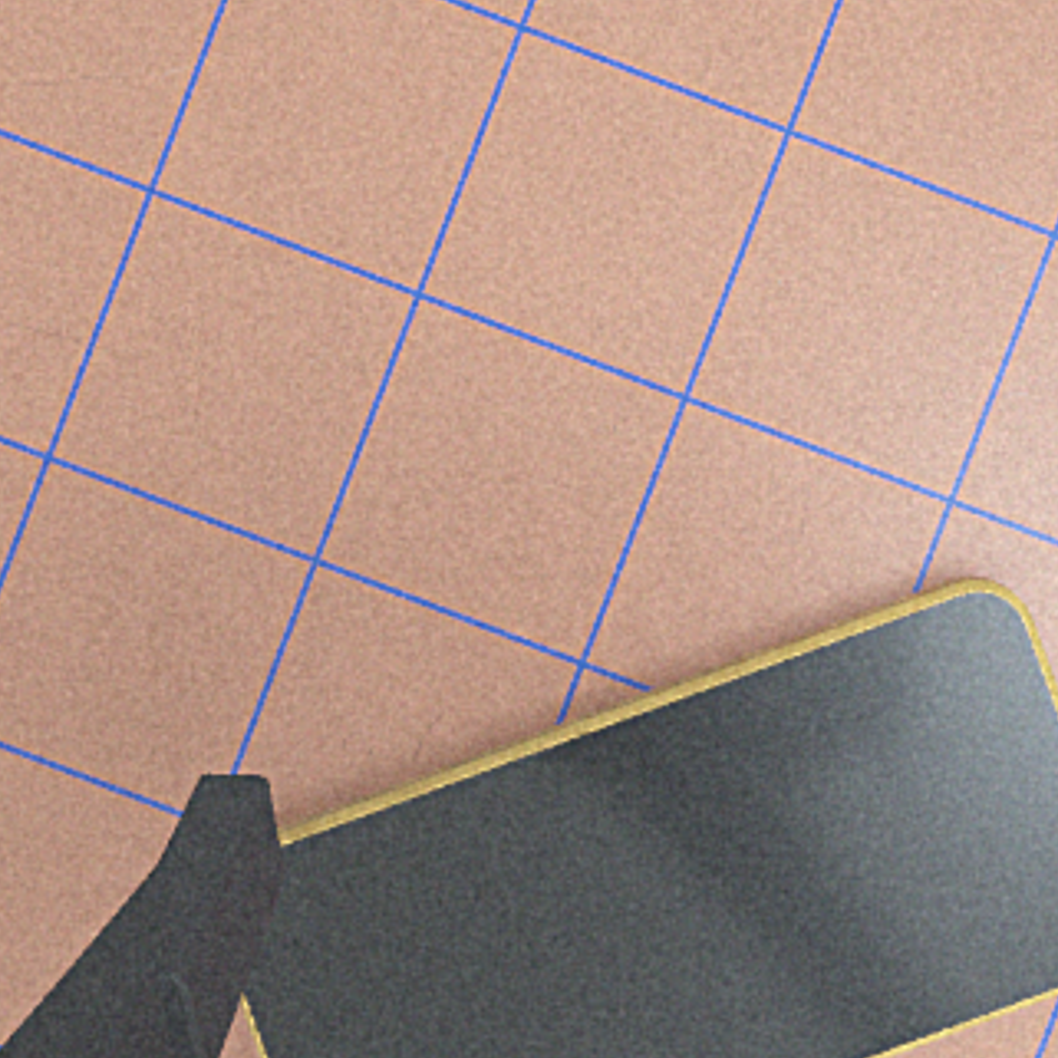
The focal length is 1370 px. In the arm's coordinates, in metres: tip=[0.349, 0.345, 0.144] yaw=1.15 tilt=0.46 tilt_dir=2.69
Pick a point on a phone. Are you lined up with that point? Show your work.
Phone: at (687, 901)
Going straight down, the gripper lands at: (701, 651)
Error right in the image ≈ -0.001 m
Error up in the image ≈ -0.043 m
Image right, in the arm's axes = (cos(yaw), sin(yaw)) = (cos(1.15), sin(1.15)) = (0.408, 0.913)
Image up, in the arm's axes = (-sin(yaw), cos(yaw)) = (-0.913, 0.408)
Move = error right * image right + error up * image up = -0.001 * (0.408, 0.913) + (-0.043) * (-0.913, 0.408) = (0.039, -0.018) m
Target = tip + move = (0.349, 0.345) + (0.039, -0.018) = (0.388, 0.327) m
Length of the move = sqrt(0.039^2 + (-0.018)^2) = 0.043 m
Lined up (within 0.02 m)? 0.043 >= 0.02, so no
